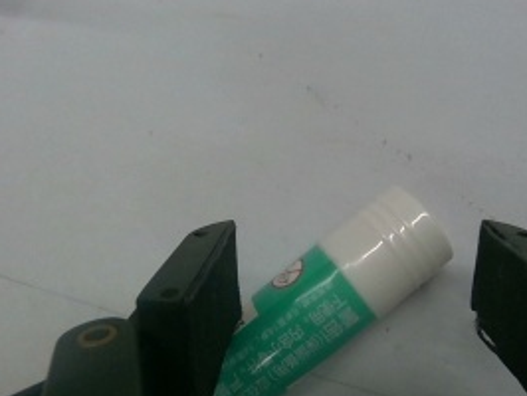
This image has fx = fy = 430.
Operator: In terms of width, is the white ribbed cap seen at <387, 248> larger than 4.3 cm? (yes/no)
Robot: no
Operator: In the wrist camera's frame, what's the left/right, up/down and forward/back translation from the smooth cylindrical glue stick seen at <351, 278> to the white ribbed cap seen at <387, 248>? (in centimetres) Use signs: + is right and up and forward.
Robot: (0.9, 0.7, 0.1)
